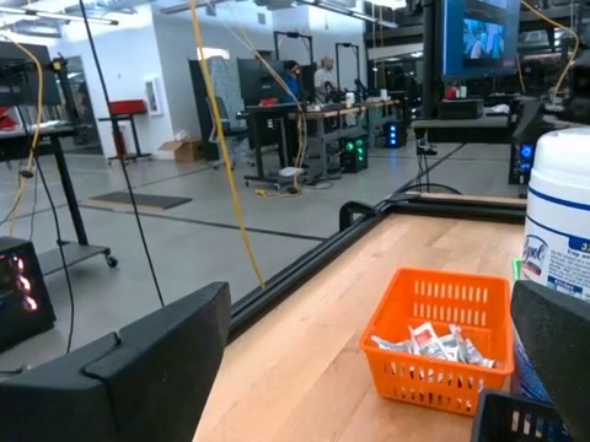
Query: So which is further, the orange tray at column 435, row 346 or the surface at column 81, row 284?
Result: the surface at column 81, row 284
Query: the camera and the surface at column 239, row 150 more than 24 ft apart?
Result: no
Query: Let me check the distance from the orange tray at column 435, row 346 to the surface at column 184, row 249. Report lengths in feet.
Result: 7.6 ft
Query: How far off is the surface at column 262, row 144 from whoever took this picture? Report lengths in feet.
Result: 12.9 ft
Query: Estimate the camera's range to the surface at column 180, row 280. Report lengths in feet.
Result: 6.9 ft
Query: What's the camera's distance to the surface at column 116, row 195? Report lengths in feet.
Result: 12.9 ft
